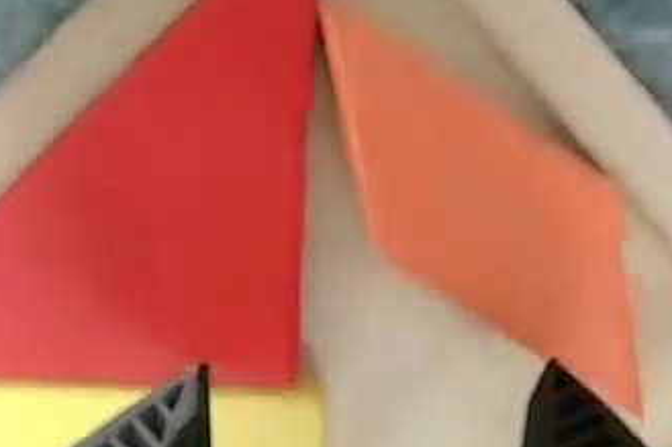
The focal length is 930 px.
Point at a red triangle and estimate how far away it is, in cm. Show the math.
Position in the image: (139, 258)
Opposite edges: (68, 129), (297, 362)
Apparent size = √((297 − 68)² + (362 − 129)²) = 327 px
Real size ≈ 4.3 cm
Depth = focal length × real size ÷ apparent size = 930 × 4.3 ÷ 327 = 12.2 cm
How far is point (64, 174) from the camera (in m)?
0.120
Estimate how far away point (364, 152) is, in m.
0.115
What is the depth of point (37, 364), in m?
0.128
